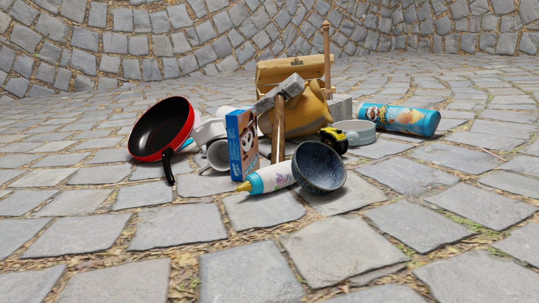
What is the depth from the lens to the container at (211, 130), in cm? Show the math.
Edges: (191, 135), (224, 122)
Real size across the view ≈ 10.2 cm
Size in pixels = √((224 − 191)² + (135 − 122)²) = 35 px
Focal length ≈ 390 px
Depth = focal length × real size / size in pixels = 390 × 10.2 / 35 = 113.7 cm
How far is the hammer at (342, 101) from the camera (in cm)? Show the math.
Edges: (322, 22), (351, 118)
Real size across the view ≈ 31.1 cm
Size in pixels = √((351 − 322)² + (118 − 22)²) = 100 px
Depth = focal length × real size / size in pixels = 390 × 31.1 / 100 = 121.3 cm
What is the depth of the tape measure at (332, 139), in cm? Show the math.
Edges: (319, 129), (347, 150)
Real size across the view ≈ 8.3 cm
Size in pixels = √((347 − 319)² + (150 − 129)²) = 35 px
Depth = focal length × real size / size in pixels = 390 × 8.3 / 35 = 92.5 cm
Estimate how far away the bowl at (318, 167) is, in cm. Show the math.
Edges: (291, 168), (345, 168)
Real size across the view ≈ 10.7 cm
Size in pixels = 345 − 291 = 54 px
Depth = focal length × real size / size in pixels = 390 × 10.7 / 54 = 77.3 cm
